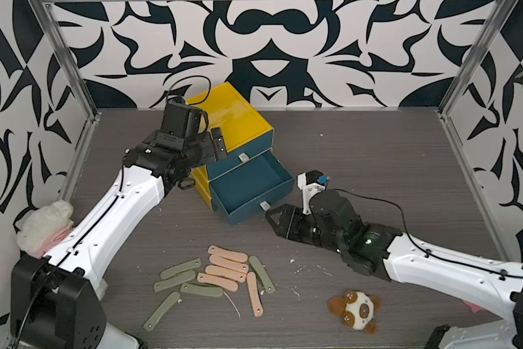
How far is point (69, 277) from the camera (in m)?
0.43
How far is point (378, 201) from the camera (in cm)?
72.8
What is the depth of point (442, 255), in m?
0.53
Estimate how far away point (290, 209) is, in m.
0.72
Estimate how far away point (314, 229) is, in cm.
70.0
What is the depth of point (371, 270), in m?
0.60
